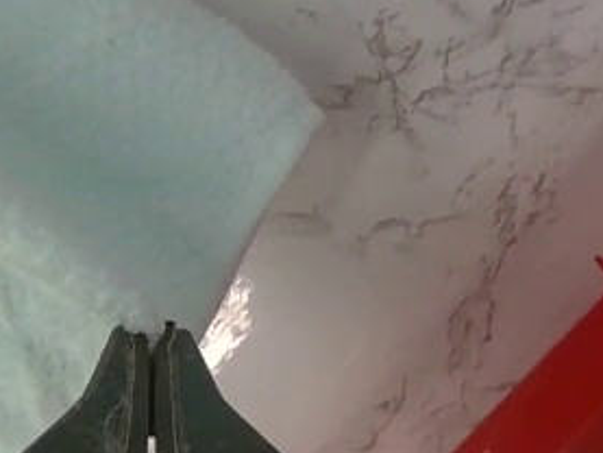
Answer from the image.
The camera depth at point (199, 229) is 20.9 cm.
The z-distance from the camera to point (236, 53) is 20.5 cm.
From the viewpoint of this photo, point (451, 369) is 22.9 cm away.
